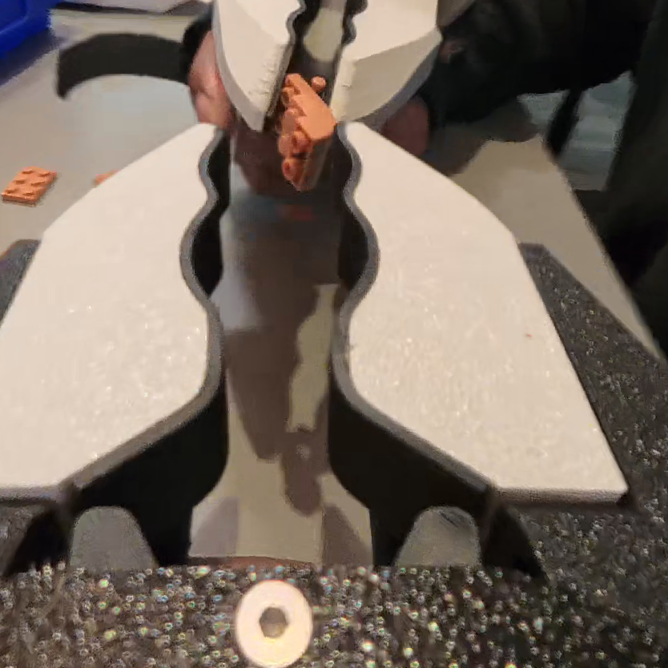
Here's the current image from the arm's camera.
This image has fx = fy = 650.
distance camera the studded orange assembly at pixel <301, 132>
0.139 meters

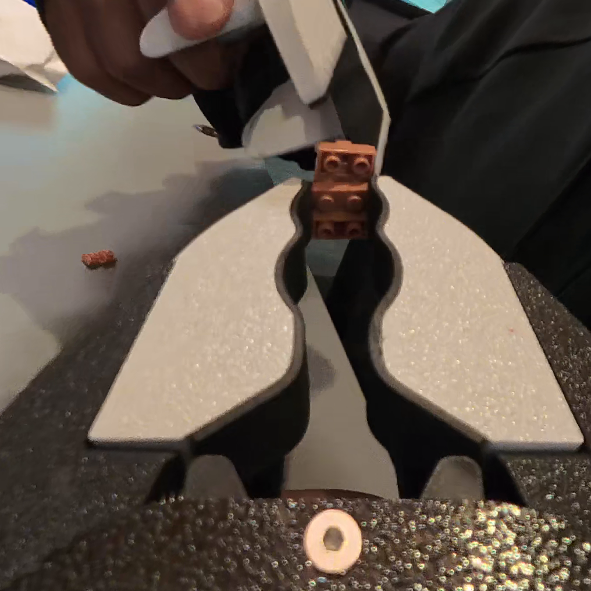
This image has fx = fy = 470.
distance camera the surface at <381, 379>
0.073 meters

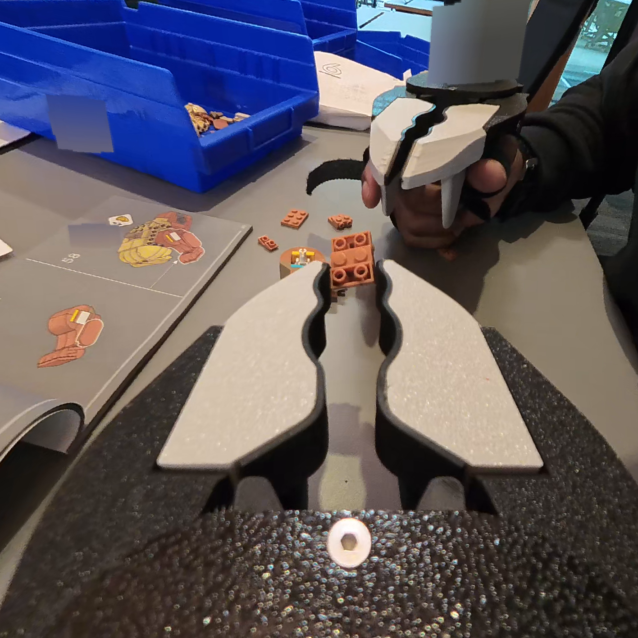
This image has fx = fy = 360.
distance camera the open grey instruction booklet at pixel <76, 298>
0.244 meters

